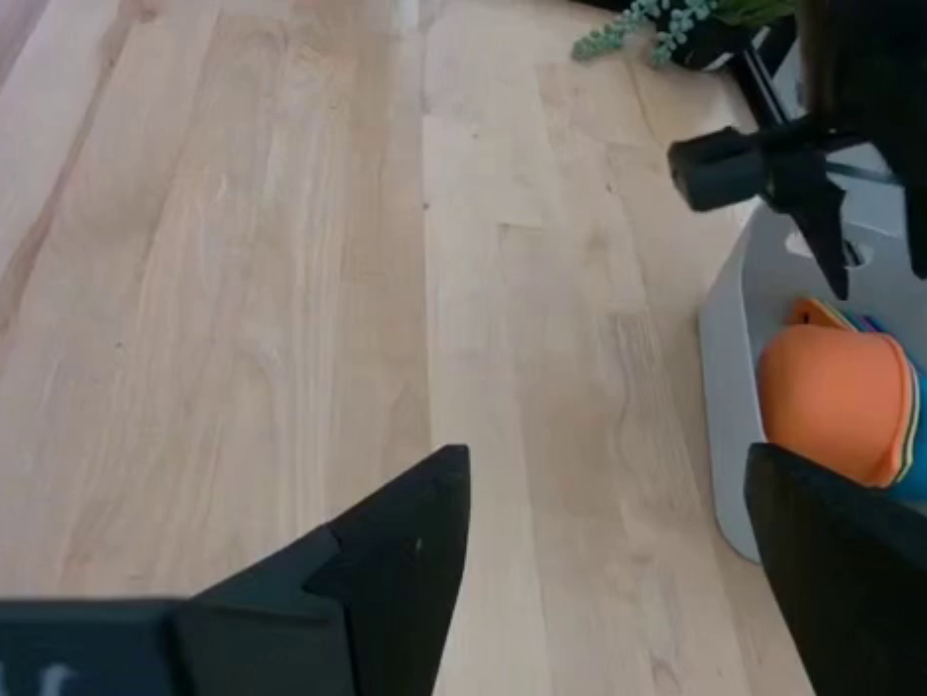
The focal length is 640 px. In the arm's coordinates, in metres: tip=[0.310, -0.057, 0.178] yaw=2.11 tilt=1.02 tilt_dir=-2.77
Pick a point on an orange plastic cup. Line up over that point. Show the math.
Orange plastic cup: at (839, 384)
Spot straight below the gripper: (443, 680)
Error right in the image ~ 0.171 m
Error up in the image ~ 0.127 m
Image right, in the arm's axes = (cos(yaw), sin(yaw)) = (cos(2.11), sin(2.11)) = (-0.513, 0.858)
Image up, in the arm's axes = (-sin(yaw), cos(yaw)) = (-0.858, -0.513)
Move = error right * image right + error up * image up = 0.171 * (-0.513, 0.858) + 0.127 * (-0.858, -0.513) = (-0.197, 0.082) m
New position = tip + move = (0.310, -0.057) + (-0.197, 0.082) = (0.113, 0.025) m
Length of the move = sqrt((-0.197)**2 + 0.082**2) = 0.213 m
Lined up before moving (within 0.02 m)? 0.213 >= 0.02, so no
